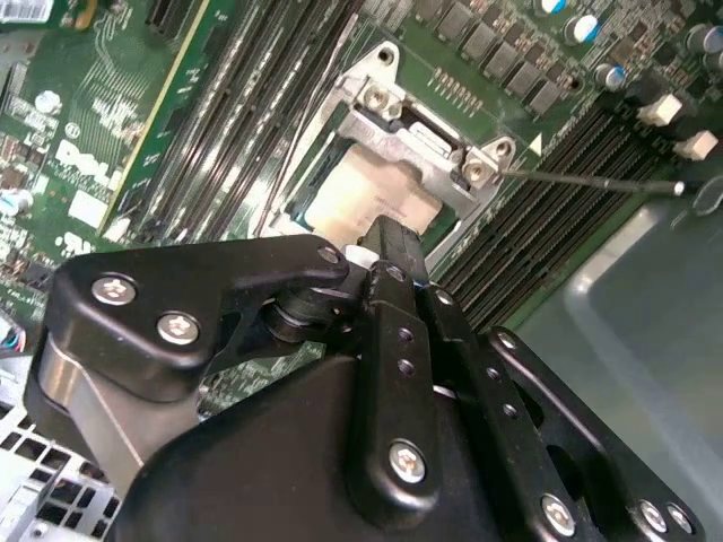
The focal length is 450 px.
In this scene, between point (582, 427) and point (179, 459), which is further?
point (582, 427)

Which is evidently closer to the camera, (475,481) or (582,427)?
(475,481)

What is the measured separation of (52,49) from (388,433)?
6.96 inches

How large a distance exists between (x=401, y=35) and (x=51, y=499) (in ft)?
0.88

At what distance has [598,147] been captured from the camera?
0.555 feet

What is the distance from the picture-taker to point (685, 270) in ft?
0.51

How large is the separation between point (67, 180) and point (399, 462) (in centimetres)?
18.1

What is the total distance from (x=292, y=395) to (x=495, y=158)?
0.444 ft

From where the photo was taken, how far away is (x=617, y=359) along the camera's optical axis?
0.522 feet

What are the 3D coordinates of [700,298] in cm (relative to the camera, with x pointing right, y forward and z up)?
(11.2, 14.5, -1.0)

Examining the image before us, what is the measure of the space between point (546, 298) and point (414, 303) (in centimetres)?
11.6

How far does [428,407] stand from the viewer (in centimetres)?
7.5

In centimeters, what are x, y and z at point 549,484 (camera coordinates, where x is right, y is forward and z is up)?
(3.1, 7.2, -3.5)

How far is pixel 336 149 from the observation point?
170mm

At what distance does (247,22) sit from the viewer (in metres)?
0.15

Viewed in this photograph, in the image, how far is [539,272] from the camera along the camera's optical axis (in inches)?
7.67

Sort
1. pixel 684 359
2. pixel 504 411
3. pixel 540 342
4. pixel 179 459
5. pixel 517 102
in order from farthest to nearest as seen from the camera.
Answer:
pixel 540 342
pixel 517 102
pixel 684 359
pixel 504 411
pixel 179 459

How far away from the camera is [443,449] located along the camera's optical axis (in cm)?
7.7

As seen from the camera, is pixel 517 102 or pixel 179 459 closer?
pixel 179 459

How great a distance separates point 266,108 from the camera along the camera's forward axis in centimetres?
16.4

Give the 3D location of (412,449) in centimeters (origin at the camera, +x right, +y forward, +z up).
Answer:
(0.8, 6.5, -2.6)

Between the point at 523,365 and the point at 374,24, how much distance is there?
12.1 cm

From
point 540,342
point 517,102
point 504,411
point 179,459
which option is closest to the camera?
point 179,459
